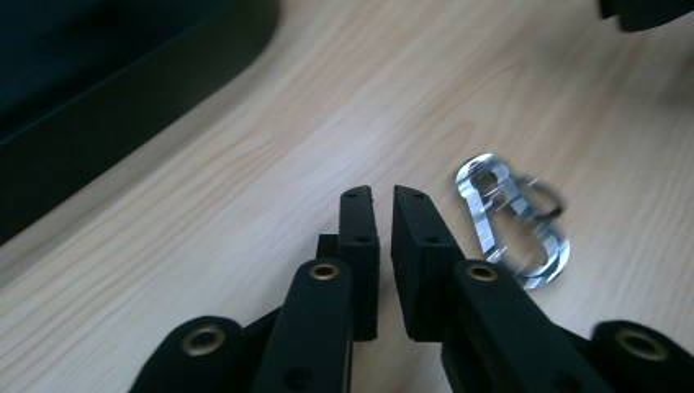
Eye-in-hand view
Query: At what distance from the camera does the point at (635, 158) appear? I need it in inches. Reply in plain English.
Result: The scene depth at the point at (635, 158) is 5.5 inches.
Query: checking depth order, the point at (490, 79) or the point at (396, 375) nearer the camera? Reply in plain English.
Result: Weighing the point at (490, 79) against the point at (396, 375) for camera distance, the nearer is the point at (396, 375).
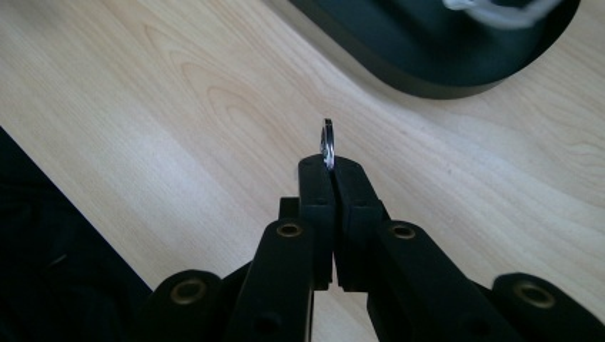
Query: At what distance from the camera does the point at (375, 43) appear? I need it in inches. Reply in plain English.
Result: The scene depth at the point at (375, 43) is 9.1 inches.
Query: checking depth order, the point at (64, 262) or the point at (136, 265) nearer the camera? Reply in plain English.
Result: Weighing the point at (64, 262) against the point at (136, 265) for camera distance, the nearer is the point at (136, 265).
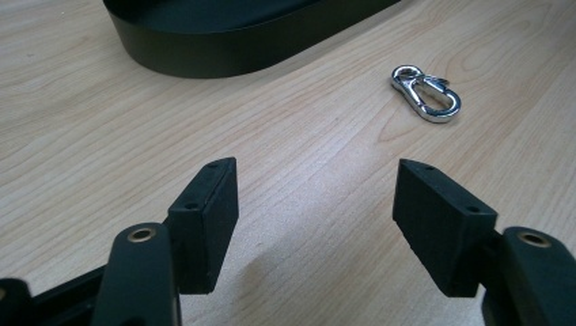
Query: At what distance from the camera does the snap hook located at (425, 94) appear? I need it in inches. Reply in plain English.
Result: The scene depth at the snap hook located at (425, 94) is 7.2 inches.
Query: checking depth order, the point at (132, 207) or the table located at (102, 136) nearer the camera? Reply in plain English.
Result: Weighing the point at (132, 207) against the table located at (102, 136) for camera distance, the nearer is the point at (132, 207).
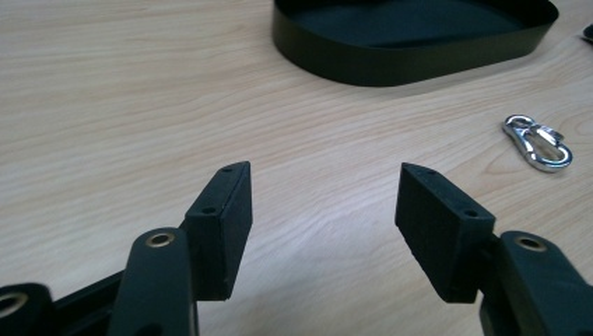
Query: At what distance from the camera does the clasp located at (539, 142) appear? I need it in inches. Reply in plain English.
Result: The scene depth at the clasp located at (539, 142) is 7.7 inches.
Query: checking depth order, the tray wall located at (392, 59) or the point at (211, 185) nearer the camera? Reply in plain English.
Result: Weighing the tray wall located at (392, 59) against the point at (211, 185) for camera distance, the nearer is the point at (211, 185).
